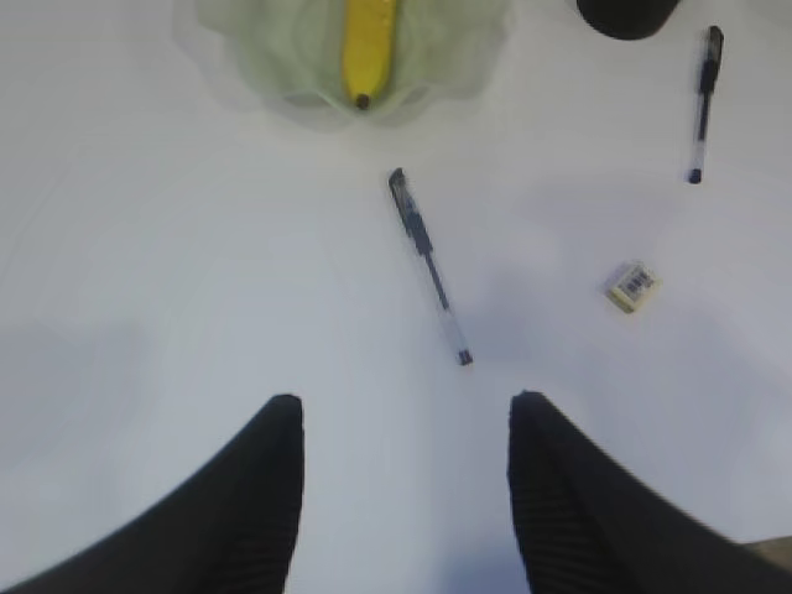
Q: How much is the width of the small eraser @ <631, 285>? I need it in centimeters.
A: Best guess: 2 centimeters.
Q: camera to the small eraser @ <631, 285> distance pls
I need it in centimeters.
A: It's roughly 42 centimeters from the lens.
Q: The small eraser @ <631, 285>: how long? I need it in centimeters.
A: I'd say 3 centimeters.
